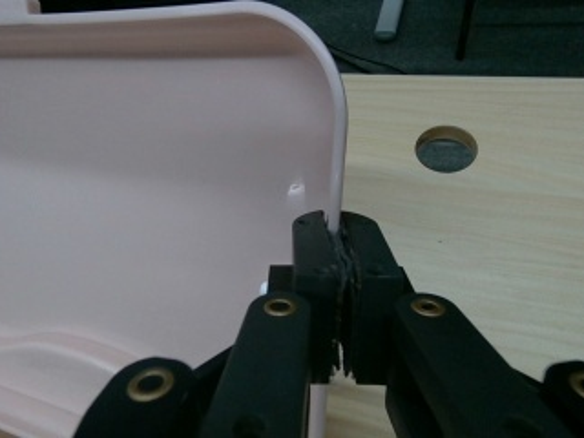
Operator: The surface at (431, 314) and the surface at (526, 338): which of them is farther from the lens?
Robot: the surface at (526, 338)
Operator: Can you tell how far the surface at (510, 52) is from the camera? Answer in cm.
Robot: 114.5 centimetres
Operator: the depth at the surface at (307, 261)? Answer in cm.
Robot: 8.3 centimetres
Operator: Find out if the surface at (347, 298) is farther than 4 centimetres from the camera
True or false?
Robot: true
Operator: Between the surface at (572, 97) and the surface at (252, 243), what's closest to the camera?
Robot: the surface at (252, 243)
